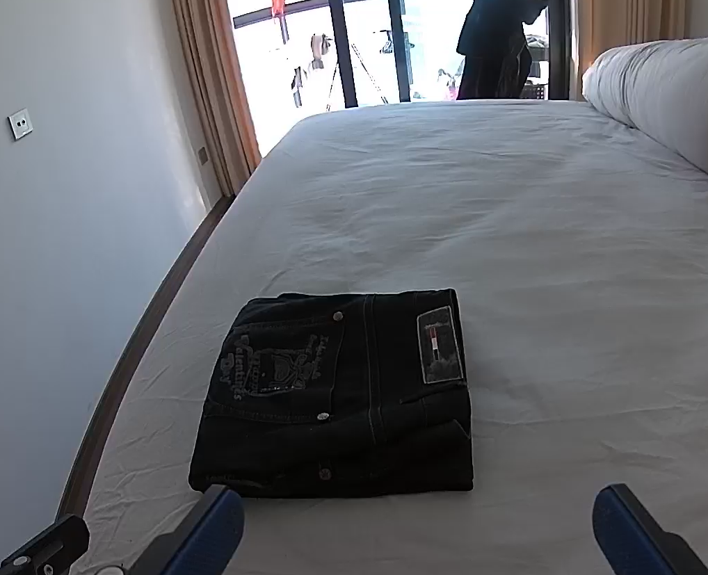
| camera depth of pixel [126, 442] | 38.8 centimeters |
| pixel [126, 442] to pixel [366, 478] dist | 26.9 centimeters |
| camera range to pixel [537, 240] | 57.2 centimeters |
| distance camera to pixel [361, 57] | 282.1 centimeters |
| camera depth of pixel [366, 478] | 30.6 centimeters |
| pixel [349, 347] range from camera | 40.4 centimeters |
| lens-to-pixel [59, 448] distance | 109.5 centimeters |
